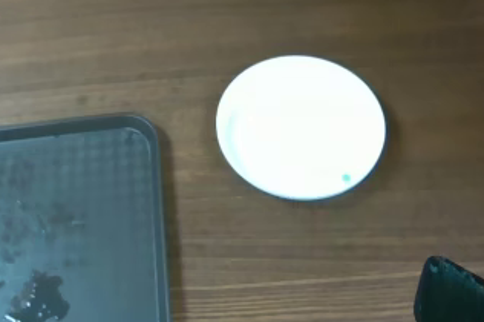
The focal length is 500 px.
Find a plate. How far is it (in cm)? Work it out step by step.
Location: (299, 112)
Endpoints: (216, 128), (385, 128)
Size in pixels = 385 − 216 = 169 px
True size ≈ 18.8 cm
Depth = focal length × true size / size in pixels = 500 × 18.8 / 169 = 55.6 cm
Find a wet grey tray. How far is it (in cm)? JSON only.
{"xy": [26, 203], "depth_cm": 56.7}
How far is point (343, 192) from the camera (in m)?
0.536
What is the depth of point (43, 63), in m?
0.700
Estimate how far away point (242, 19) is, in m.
0.710
